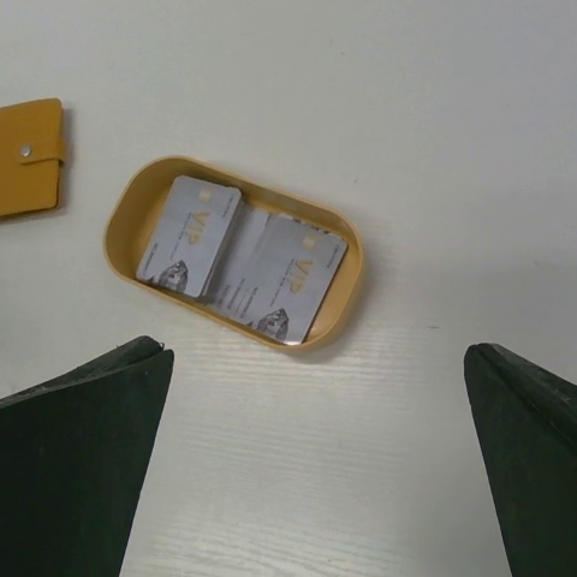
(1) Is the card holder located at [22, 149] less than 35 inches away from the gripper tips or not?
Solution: yep
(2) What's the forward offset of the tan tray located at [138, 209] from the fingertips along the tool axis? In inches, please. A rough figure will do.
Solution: The tan tray located at [138, 209] is 9 inches ahead.
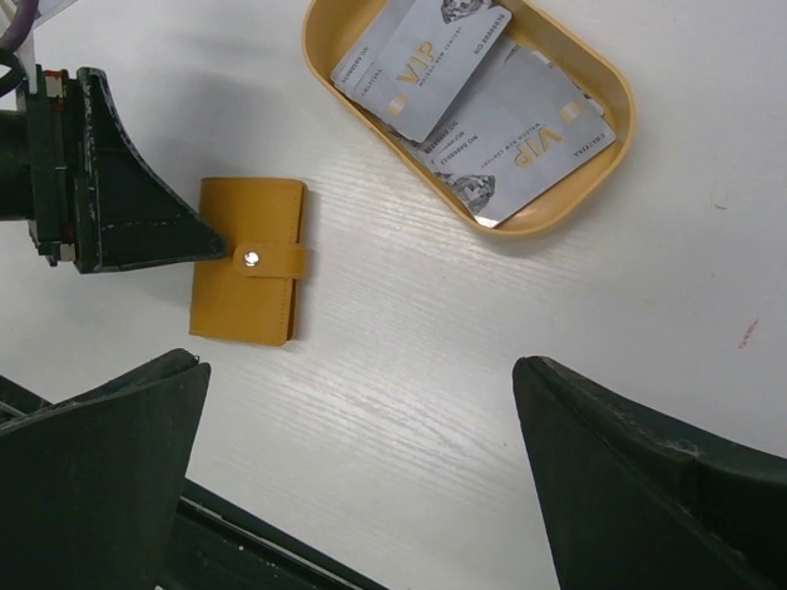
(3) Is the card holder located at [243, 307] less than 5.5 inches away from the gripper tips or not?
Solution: nope
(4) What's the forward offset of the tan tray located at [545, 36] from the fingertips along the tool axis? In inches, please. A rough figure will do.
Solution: The tan tray located at [545, 36] is 8 inches ahead.
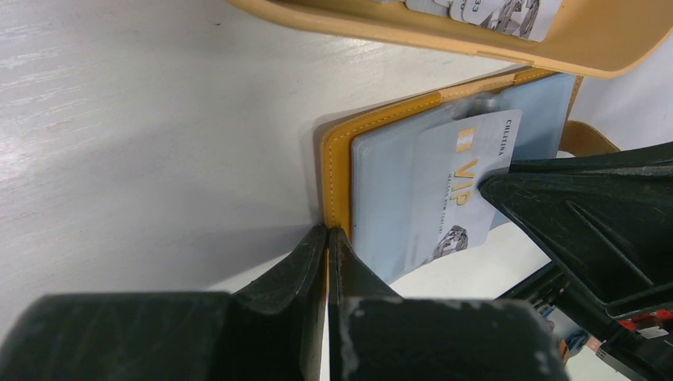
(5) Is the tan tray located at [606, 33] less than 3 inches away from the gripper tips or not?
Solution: nope
